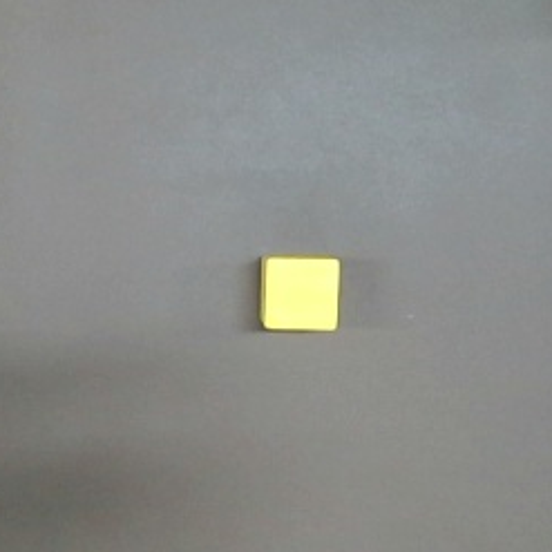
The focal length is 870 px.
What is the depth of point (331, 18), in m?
0.625
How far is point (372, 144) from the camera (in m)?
0.634
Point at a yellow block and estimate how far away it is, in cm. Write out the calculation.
Location: (300, 298)
Edge pixels: (258, 293), (343, 293)
Apparent span = 343 − 258 = 85 px
True span ≈ 6.0 cm
Depth = focal length × true span / apparent span = 870 × 6.0 / 85 = 61.4 cm
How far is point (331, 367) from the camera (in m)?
0.651
